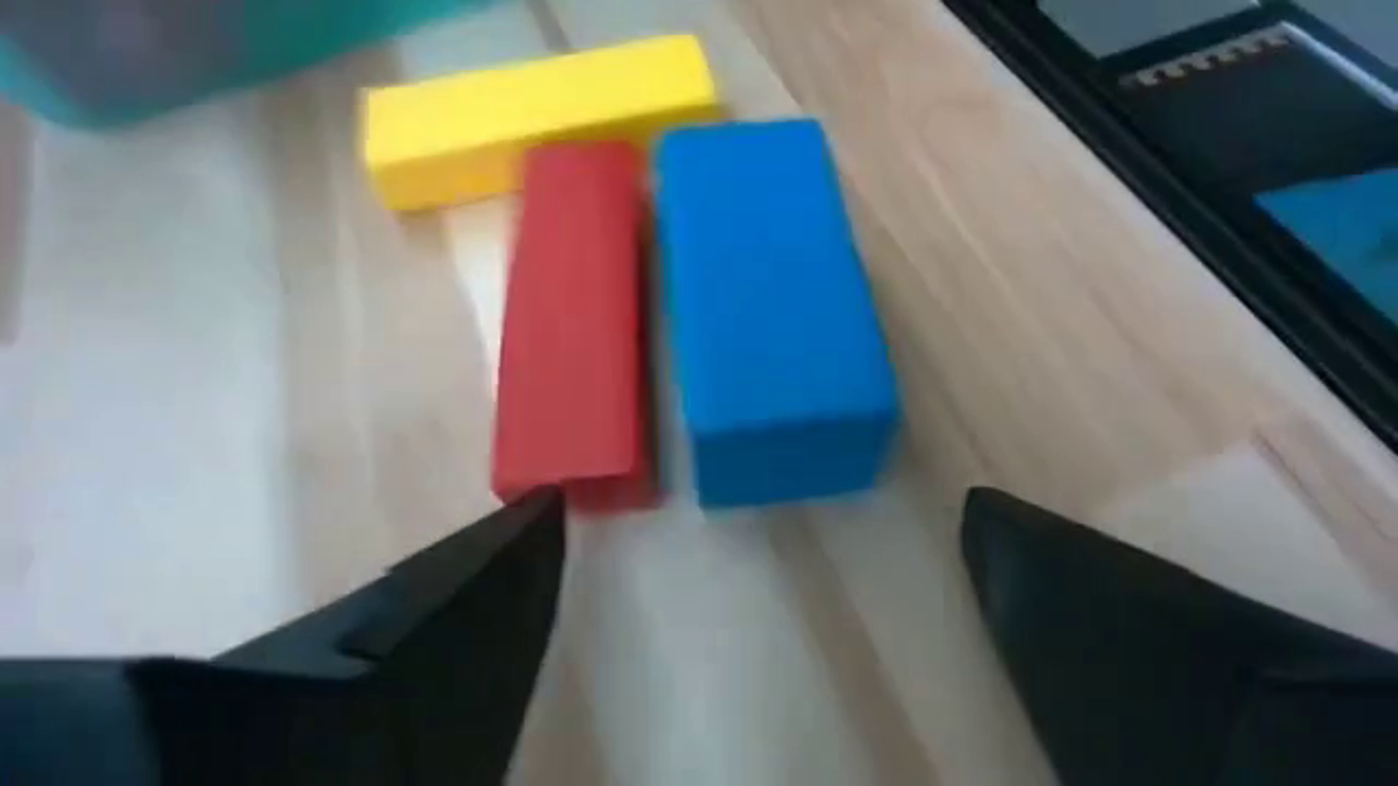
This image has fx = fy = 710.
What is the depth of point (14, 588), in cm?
11.5
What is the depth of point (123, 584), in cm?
11.5
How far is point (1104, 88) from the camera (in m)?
0.17
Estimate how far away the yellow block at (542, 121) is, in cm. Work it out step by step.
Physical span: about 7.5 cm
Edge pixels: (366, 156), (718, 88)
Apparent span = sqrt((718 - 366)^2 + (156 - 88)^2) = 359 px
Depth = focal length * physical span / apparent span = 710 * 7.5 / 359 = 14.8 cm
